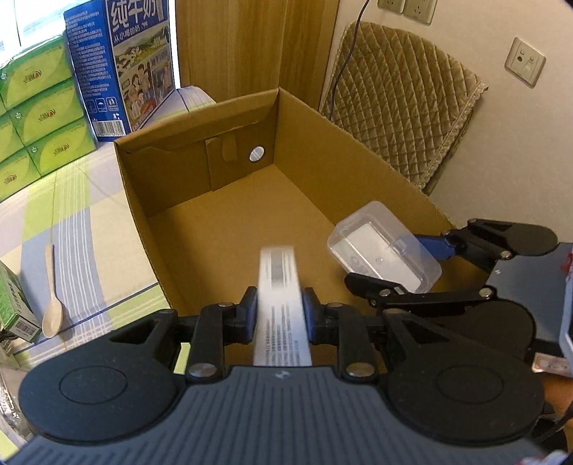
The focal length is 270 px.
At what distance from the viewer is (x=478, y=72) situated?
0.425 m

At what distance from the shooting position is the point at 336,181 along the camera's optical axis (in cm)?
30.9

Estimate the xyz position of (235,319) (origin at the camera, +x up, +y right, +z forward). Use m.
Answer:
(-0.034, -0.020, 0.101)

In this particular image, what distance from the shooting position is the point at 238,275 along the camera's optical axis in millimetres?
300

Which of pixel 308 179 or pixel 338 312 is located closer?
pixel 338 312

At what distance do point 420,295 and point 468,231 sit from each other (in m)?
0.083

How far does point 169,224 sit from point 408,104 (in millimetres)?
603

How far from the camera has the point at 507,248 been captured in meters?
0.136

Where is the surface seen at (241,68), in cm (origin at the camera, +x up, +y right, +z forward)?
(43.3, -11.8, 61.2)

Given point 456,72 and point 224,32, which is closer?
point 456,72

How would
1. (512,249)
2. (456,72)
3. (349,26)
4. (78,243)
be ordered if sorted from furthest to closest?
1. (349,26)
2. (456,72)
3. (78,243)
4. (512,249)

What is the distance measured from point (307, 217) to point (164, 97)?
0.441m

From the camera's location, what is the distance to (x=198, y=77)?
55.6 cm

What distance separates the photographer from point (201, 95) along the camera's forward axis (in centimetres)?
53.4

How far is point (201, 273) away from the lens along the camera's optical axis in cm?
29.5

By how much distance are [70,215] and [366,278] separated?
0.412 meters

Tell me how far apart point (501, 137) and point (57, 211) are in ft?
2.992

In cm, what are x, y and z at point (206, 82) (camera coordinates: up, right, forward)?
(37.5, -19.9, 58.1)

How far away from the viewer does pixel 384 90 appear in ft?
1.996

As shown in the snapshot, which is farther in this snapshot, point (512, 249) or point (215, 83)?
point (215, 83)

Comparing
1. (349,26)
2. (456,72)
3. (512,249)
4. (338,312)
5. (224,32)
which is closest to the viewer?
(338,312)

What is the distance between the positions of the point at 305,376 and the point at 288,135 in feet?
1.071

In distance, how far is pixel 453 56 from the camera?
0.454m
